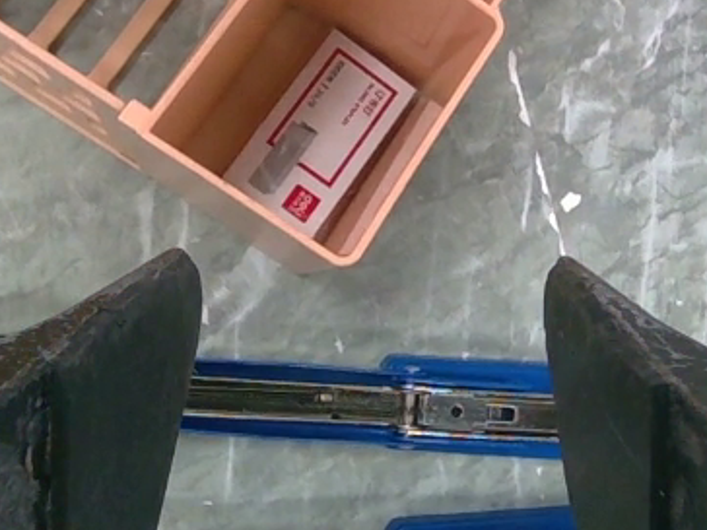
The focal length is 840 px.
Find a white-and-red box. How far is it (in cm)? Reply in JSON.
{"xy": [323, 134], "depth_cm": 29.2}
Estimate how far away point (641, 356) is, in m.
0.096
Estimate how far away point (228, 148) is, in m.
0.294
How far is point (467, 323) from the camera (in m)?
0.312
